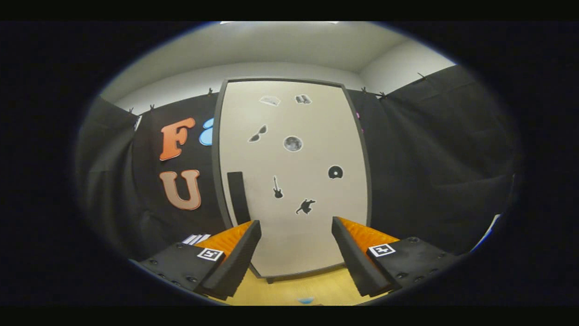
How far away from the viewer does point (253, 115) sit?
32.0 centimetres

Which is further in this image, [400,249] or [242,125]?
[242,125]

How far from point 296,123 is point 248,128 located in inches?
4.32

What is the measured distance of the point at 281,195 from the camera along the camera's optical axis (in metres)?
0.31

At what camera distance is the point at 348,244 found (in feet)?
0.29

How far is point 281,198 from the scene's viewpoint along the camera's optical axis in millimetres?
312

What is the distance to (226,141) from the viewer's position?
29.8 centimetres

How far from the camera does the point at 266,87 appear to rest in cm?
33.9

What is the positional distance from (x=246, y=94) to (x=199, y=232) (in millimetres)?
830

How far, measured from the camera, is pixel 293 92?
1.154 ft

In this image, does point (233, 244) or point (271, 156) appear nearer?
point (233, 244)

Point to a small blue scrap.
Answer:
(305, 300)

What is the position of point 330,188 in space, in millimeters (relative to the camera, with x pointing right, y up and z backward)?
(96, -67, -339)

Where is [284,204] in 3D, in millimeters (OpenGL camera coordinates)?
(-10, -102, -313)

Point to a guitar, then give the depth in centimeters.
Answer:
(276, 190), 31.2 centimeters

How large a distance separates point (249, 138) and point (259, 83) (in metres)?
0.17

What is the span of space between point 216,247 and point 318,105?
15.26 inches

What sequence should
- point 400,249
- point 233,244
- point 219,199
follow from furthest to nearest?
point 219,199
point 233,244
point 400,249

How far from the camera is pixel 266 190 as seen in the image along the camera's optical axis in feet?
1.00
